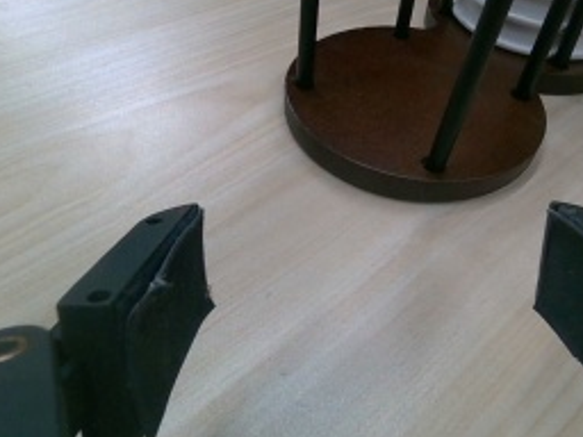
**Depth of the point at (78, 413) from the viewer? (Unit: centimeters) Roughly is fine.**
7 centimetres

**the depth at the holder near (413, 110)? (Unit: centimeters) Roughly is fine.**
19 centimetres

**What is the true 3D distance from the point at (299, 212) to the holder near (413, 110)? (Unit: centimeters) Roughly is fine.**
6 centimetres

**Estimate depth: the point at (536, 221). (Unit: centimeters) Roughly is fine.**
17 centimetres

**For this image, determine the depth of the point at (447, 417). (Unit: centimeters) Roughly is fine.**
13 centimetres

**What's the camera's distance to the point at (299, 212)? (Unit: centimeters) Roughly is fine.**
17 centimetres

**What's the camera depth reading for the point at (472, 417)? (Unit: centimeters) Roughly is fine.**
13 centimetres

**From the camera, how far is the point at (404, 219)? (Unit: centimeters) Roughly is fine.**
17 centimetres

